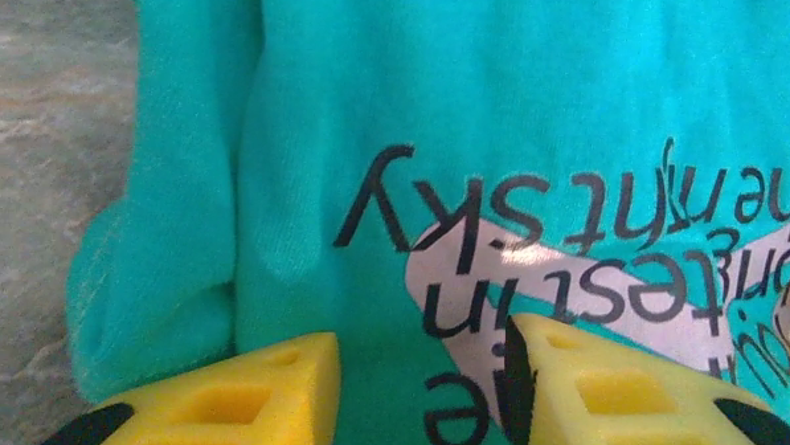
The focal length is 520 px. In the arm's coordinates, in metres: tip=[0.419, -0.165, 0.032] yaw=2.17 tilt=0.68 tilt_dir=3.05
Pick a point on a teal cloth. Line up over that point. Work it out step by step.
Teal cloth: pixel (469, 80)
Where the gripper would land: (416, 340)
Offset right in the picture ≈ 0.008 m
Offset up in the picture ≈ 0.048 m
Picture right, in the arm's axes = (cos(yaw), sin(yaw)) = (cos(2.17), sin(2.17)) = (-0.564, 0.826)
Picture up, in the arm's axes = (-sin(yaw), cos(yaw)) = (-0.826, -0.564)
Move = offset right × picture right + offset up × picture up = 0.008 × (-0.564, 0.826) + 0.048 × (-0.826, -0.564) = (-0.044, -0.020) m
Target = tip + move = (0.419, -0.165) + (-0.044, -0.020) = (0.375, -0.185) m
Length of the move = √((-0.044)² + (-0.020)²) = 0.048 m
Lined up before moving (within 0.02 m)? 0.048 ≥ 0.02, so no
